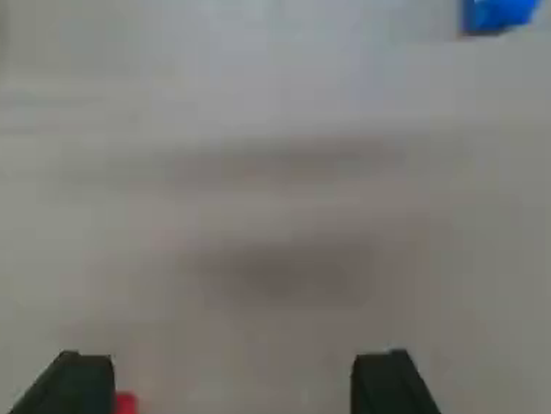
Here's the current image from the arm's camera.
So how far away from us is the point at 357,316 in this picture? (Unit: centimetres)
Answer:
40.8cm.
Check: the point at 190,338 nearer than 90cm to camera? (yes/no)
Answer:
Yes.
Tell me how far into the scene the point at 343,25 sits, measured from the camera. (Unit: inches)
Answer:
14.2in.
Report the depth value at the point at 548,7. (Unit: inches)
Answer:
14.0in.
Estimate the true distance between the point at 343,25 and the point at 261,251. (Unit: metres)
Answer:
0.163m.
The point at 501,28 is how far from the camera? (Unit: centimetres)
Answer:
35.9cm.
